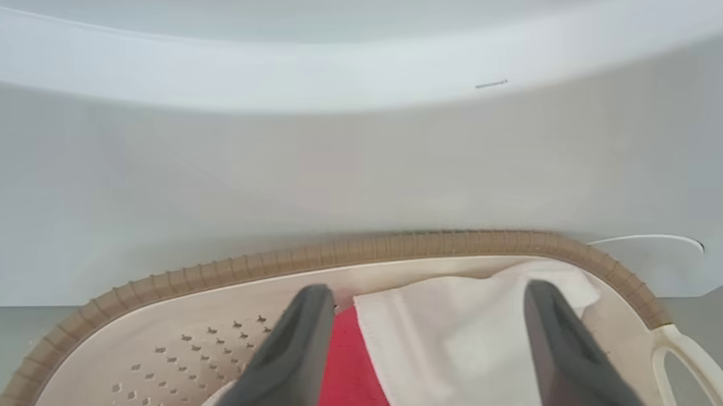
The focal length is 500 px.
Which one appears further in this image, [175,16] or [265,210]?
[265,210]

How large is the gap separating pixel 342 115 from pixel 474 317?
0.433 ft

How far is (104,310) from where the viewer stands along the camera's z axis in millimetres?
246

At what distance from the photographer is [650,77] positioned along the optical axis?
15.0 centimetres

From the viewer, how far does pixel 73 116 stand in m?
0.178

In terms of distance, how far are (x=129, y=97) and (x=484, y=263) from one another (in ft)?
0.578

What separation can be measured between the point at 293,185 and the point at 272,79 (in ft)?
0.162

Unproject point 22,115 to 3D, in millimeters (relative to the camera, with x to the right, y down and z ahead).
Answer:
(-110, -29, 176)

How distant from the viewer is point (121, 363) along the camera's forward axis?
263mm

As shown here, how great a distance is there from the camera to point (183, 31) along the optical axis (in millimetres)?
161

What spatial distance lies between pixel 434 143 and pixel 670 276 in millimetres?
242

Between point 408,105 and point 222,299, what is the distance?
147mm

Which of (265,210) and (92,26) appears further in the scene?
(265,210)

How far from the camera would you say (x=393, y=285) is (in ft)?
0.872

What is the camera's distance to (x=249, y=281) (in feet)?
0.846

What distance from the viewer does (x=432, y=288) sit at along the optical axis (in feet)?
0.857

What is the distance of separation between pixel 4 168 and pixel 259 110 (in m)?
0.098

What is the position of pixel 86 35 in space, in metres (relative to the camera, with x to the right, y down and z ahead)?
(-0.083, -0.051, 0.162)

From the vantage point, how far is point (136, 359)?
0.267 meters

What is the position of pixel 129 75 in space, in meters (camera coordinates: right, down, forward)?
(-0.074, -0.041, 0.172)

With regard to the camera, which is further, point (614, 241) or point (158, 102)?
point (614, 241)
